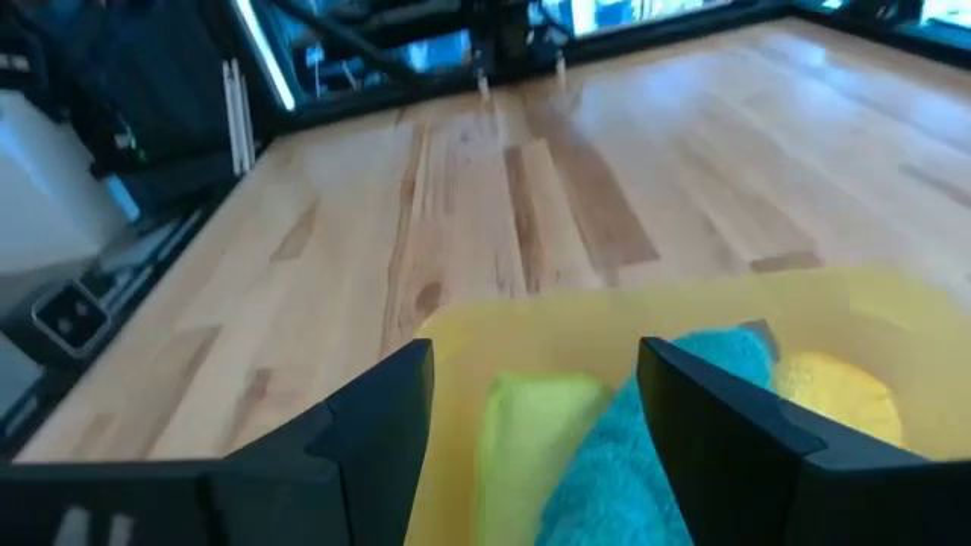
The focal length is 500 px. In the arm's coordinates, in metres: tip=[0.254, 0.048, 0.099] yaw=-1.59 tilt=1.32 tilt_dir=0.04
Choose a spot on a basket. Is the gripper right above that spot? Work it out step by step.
Basket: pixel (607, 301)
Where the gripper would land: (571, 521)
Error right in the image ≈ 0.030 m
Error up in the image ≈ 0.103 m
Image right, in the arm's axes = (cos(yaw), sin(yaw)) = (cos(-1.59), sin(-1.59)) = (-0.019, -1.000)
Image up, in the arm's axes = (-sin(yaw), cos(yaw)) = (1.000, -0.019)
Move = error right × image right + error up × image up = 0.030 × (-0.019, -1.000) + 0.103 × (1.000, -0.019) = (0.102, -0.032) m
Goal = tip + move = (0.254, 0.048) + (0.102, -0.032) = (0.356, 0.016) m
Length of the move = √(0.102² + (-0.032)²) = 0.107 m
Lined up (within 0.02 m)? 0.107 ≥ 0.02, so no
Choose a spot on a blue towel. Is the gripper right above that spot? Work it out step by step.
Blue towel: pixel (600, 478)
Where the gripper would land: (571, 521)
Error right in the image ≈ 0.011 m
Error up in the image ≈ 0.012 m
Image right, in the arm's axes = (cos(yaw), sin(yaw)) = (cos(-1.59), sin(-1.59)) = (-0.019, -1.000)
Image up, in the arm's axes = (-sin(yaw), cos(yaw)) = (1.000, -0.019)
Move = error right × image right + error up × image up = 0.011 × (-0.019, -1.000) + 0.012 × (1.000, -0.019) = (0.012, -0.011) m
Goal = tip + move = (0.254, 0.048) + (0.012, -0.011) = (0.266, 0.037) m
Length of the move = √(0.012² + (-0.011)²) = 0.016 m
Lined up (within 0.02 m)? 0.016 < 0.02, so yes
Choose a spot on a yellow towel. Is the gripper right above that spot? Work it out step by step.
Yellow towel: pixel (835, 396)
Where the gripper would land: (571, 521)
Error right in the image ≈ 0.106 m
Error up in the image ≈ 0.048 m
Image right, in the arm's axes = (cos(yaw), sin(yaw)) = (cos(-1.59), sin(-1.59)) = (-0.019, -1.000)
Image up, in the arm's axes = (-sin(yaw), cos(yaw)) = (1.000, -0.019)
Move = error right × image right + error up × image up = 0.106 × (-0.019, -1.000) + 0.048 × (1.000, -0.019) = (0.046, -0.107) m
Goal = tip + move = (0.254, 0.048) + (0.046, -0.107) = (0.300, -0.059) m
Length of the move = √(0.046² + (-0.107)²) = 0.116 m
Lined up (within 0.02 m)? 0.116 ≥ 0.02, so no
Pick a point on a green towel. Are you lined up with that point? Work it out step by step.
Green towel: pixel (524, 442)
Where the gripper would land: (571, 521)
Error right in the image ≈ -0.015 m
Error up in the image ≈ 0.039 m
Image right, in the arm's axes = (cos(yaw), sin(yaw)) = (cos(-1.59), sin(-1.59)) = (-0.019, -1.000)
Image up, in the arm's axes = (-sin(yaw), cos(yaw)) = (1.000, -0.019)
Move = error right × image right + error up × image up = -0.015 × (-0.019, -1.000) + 0.039 × (1.000, -0.019) = (0.039, 0.014) m
Goal = tip + move = (0.254, 0.048) + (0.039, 0.014) = (0.293, 0.062) m
Length of the move = √(0.039² + 0.014²) = 0.041 m
Lined up (within 0.02 m)? 0.041 ≥ 0.02, so no
